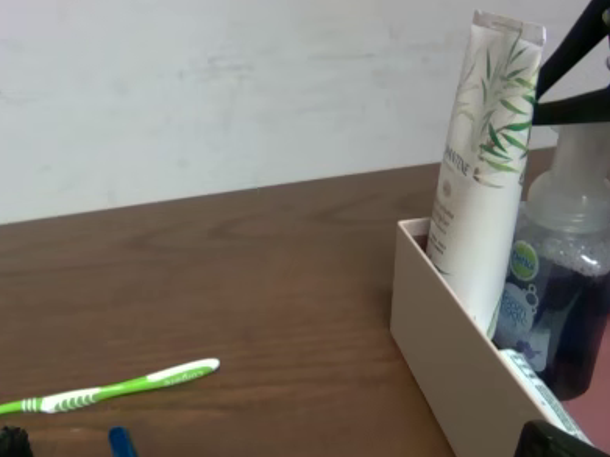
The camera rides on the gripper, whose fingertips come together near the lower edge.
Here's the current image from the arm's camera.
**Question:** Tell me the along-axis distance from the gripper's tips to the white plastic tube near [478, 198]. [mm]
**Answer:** 177 mm

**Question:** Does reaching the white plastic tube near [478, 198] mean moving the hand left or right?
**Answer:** Right

